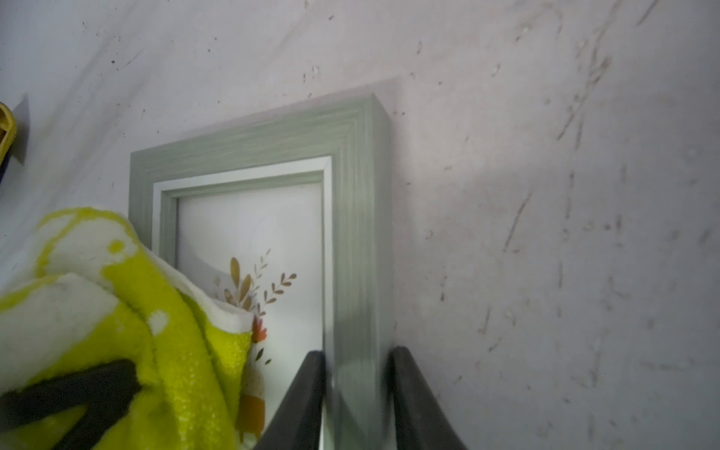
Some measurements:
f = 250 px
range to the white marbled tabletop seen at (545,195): 3 inches
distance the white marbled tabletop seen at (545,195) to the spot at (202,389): 6 inches
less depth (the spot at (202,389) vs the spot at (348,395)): the spot at (348,395)
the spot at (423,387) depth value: 3 inches
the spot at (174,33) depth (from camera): 6 inches
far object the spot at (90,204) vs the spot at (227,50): the spot at (90,204)
